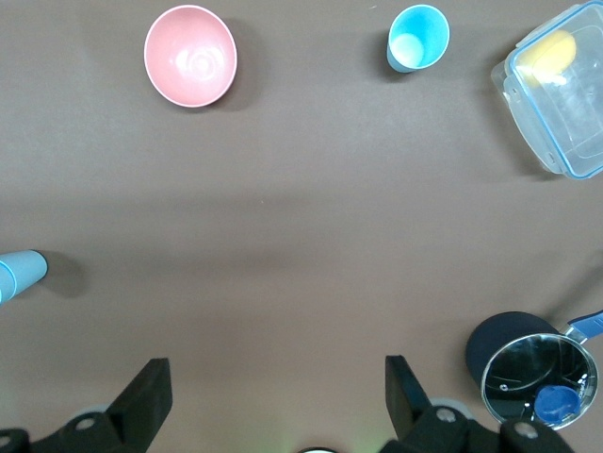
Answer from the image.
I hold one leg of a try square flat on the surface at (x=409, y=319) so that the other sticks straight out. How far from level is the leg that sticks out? approx. 90 degrees
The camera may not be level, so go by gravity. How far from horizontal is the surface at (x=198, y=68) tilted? approx. 3 degrees
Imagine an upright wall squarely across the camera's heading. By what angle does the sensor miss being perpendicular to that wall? approx. 13 degrees
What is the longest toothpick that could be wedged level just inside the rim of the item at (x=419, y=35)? approx. 71 millimetres
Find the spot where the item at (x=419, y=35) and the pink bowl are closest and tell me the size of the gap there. approx. 212 millimetres
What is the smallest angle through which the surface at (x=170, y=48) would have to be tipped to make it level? approx. 45 degrees
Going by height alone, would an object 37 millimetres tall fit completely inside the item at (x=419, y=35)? yes
